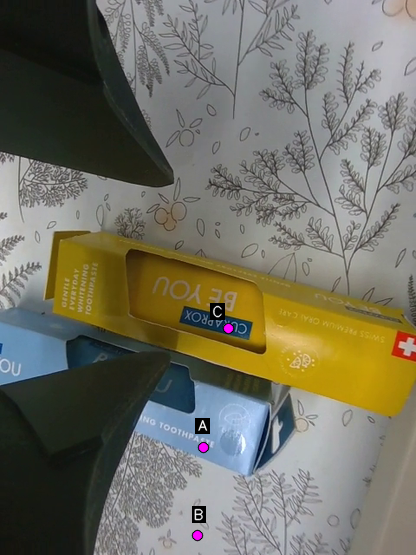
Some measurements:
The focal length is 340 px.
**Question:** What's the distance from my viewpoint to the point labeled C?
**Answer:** around 14.7 centimeters

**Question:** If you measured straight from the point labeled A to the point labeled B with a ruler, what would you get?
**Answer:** around 9.8 centimeters

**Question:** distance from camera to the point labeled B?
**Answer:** around 19.8 centimeters

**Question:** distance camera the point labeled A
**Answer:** around 14.3 centimeters

